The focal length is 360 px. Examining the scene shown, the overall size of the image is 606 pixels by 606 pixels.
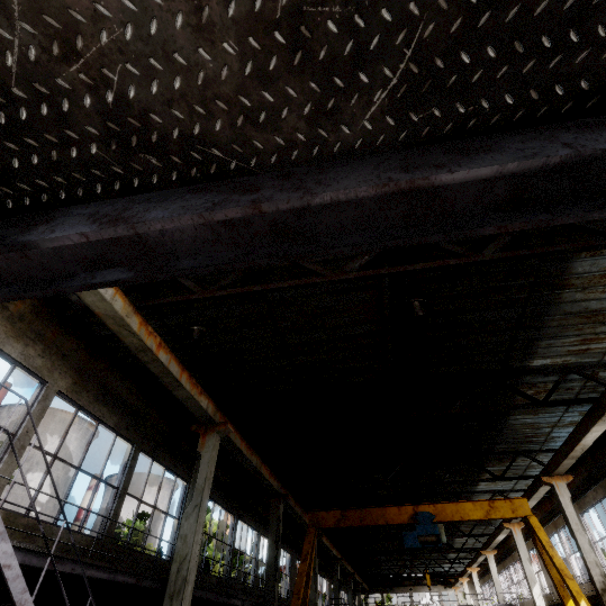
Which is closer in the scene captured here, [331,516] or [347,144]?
[347,144]

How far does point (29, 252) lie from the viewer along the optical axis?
126 cm

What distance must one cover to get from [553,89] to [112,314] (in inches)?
325

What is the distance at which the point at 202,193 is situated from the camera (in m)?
1.11

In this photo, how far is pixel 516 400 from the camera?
14.2 metres

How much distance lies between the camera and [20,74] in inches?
37.0

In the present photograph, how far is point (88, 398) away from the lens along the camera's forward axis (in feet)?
35.1

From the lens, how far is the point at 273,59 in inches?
34.8

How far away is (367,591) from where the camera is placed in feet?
172

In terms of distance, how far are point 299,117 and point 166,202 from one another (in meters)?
0.48

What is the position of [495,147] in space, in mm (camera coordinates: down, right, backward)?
(-436, 538, -955)

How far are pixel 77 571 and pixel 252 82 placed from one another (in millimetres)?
8901

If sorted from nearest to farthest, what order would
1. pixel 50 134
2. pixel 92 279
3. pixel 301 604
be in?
pixel 50 134 → pixel 92 279 → pixel 301 604

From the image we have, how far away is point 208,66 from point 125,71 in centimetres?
22

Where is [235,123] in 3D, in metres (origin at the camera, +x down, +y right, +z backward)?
(-0.52, -0.19, -1.01)

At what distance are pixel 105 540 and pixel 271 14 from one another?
13.5 metres

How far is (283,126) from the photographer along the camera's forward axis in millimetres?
1011

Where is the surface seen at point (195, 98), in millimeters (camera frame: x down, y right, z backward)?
(-560, -293, -964)

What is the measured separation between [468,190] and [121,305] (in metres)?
8.05

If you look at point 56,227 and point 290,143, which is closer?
point 290,143

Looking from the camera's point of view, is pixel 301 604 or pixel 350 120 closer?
pixel 350 120

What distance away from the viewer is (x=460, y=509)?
15.5 metres

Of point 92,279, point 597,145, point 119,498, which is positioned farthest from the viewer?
point 119,498
